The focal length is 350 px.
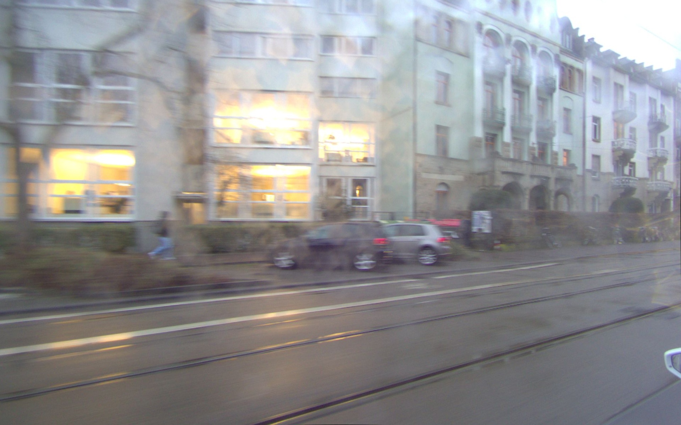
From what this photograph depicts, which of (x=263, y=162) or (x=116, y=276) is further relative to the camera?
(x=263, y=162)

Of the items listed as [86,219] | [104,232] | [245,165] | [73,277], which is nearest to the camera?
[73,277]

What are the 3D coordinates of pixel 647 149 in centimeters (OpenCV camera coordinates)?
(3328, -687, 3817)

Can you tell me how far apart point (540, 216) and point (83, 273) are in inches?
764

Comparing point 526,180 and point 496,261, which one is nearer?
point 496,261

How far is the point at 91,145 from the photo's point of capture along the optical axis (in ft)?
46.4

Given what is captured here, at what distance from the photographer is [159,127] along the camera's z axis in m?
16.0

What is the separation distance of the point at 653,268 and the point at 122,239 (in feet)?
59.2

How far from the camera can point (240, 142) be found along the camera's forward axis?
60.1 ft

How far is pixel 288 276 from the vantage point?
920cm

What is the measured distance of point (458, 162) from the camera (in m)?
23.7

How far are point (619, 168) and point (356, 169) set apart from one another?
28.9 m

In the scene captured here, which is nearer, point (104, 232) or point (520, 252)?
point (104, 232)

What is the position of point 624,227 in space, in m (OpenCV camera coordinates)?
(19.79, 0.85, 24.59)

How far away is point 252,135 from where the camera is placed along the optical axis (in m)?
18.6

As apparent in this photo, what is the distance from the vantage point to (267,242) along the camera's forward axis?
610 inches

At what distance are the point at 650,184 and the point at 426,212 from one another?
33.7m

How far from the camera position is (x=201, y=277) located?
7.72 meters

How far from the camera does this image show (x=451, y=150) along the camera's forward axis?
23.4 m

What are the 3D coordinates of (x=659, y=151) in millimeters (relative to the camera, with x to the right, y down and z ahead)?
(35255, -6831, 38911)

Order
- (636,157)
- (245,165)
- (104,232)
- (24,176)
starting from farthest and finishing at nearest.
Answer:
(636,157) → (245,165) → (104,232) → (24,176)

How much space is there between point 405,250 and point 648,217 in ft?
77.3

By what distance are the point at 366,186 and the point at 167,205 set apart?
12640 millimetres
